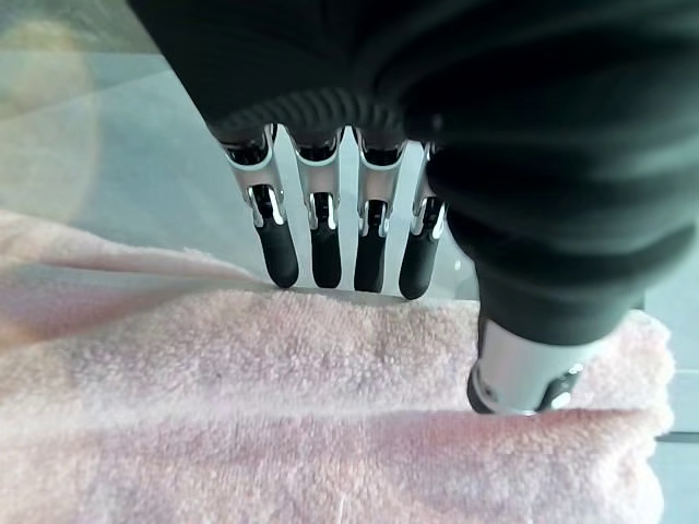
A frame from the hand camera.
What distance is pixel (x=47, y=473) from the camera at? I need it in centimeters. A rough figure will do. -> around 11 centimeters
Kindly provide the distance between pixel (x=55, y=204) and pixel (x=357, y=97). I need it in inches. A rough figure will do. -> around 7 inches
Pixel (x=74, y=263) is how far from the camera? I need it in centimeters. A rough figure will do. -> around 14 centimeters
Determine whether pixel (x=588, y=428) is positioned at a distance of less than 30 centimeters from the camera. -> yep
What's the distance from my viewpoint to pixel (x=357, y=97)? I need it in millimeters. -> around 67 millimeters
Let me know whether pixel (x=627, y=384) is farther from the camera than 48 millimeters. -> yep
